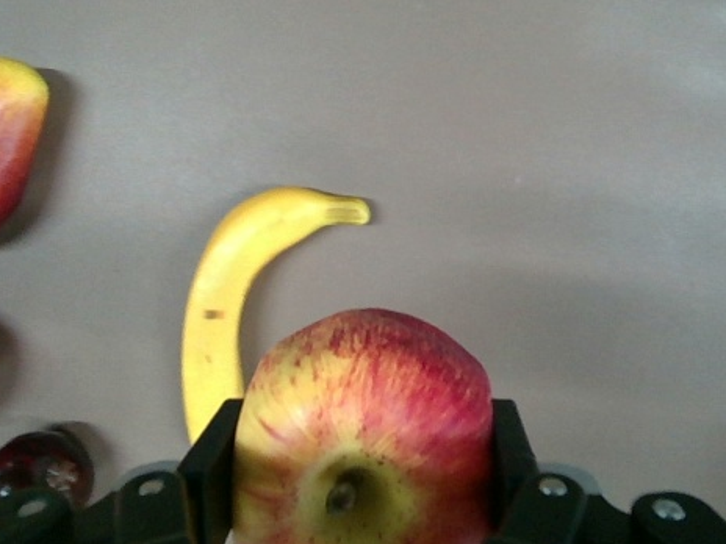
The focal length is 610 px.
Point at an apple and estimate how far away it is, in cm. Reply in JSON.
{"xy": [363, 438], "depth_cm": 13.3}
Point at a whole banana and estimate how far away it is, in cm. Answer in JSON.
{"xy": [280, 216], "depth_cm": 36.0}
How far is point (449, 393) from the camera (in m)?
0.14
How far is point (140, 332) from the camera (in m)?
0.39
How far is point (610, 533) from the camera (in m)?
0.10
